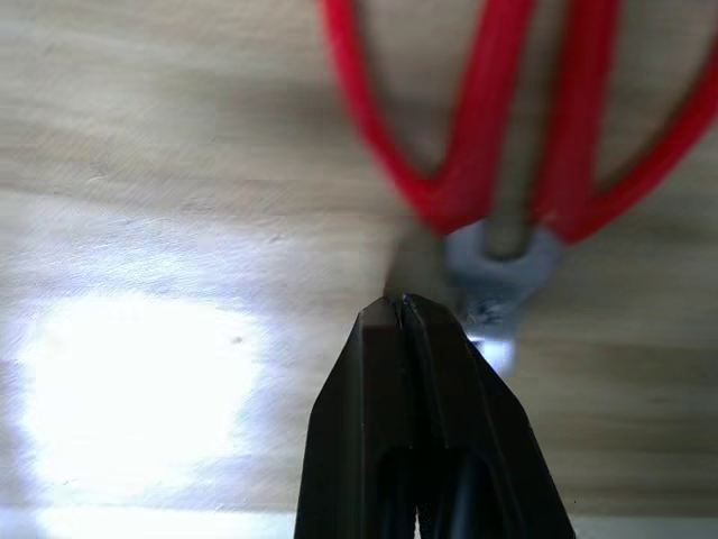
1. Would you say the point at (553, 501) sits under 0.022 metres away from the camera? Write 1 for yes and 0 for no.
0
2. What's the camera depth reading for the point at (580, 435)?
0.119 metres
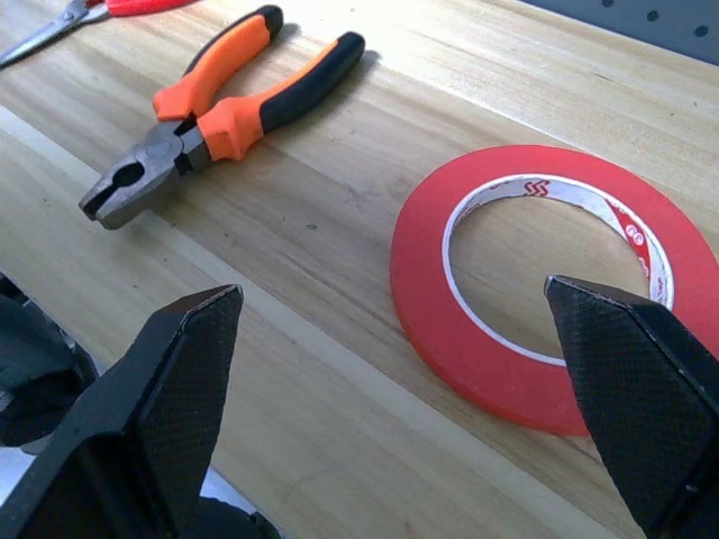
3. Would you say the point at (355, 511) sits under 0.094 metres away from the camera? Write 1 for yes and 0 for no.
0
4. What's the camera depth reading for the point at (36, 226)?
0.177 metres
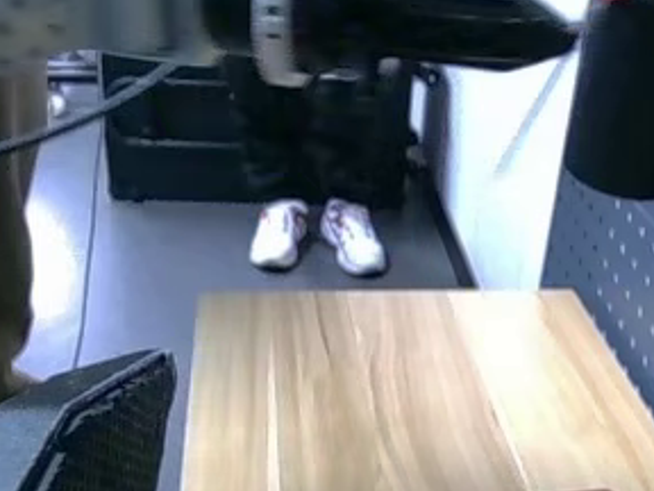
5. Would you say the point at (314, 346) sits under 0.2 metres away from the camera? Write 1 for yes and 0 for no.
0
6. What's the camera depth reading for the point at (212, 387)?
0.564 metres
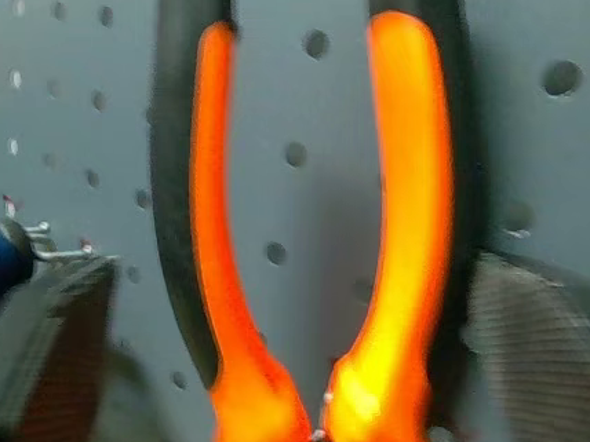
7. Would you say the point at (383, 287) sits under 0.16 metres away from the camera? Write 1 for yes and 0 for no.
1
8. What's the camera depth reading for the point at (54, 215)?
0.187 metres
